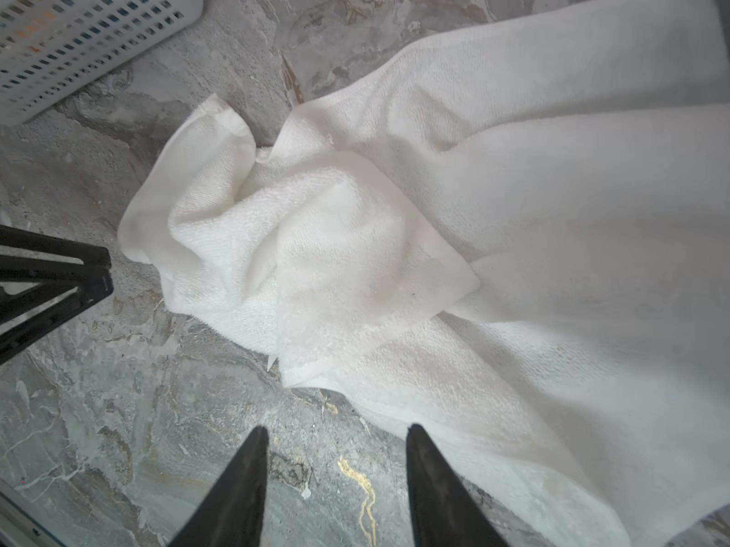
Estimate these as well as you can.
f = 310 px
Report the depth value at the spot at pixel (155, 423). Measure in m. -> 0.251 m
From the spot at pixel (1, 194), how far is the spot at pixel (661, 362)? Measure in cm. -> 61.3 cm
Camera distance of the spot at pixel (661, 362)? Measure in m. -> 0.183 m
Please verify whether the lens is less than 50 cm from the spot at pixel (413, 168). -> Yep
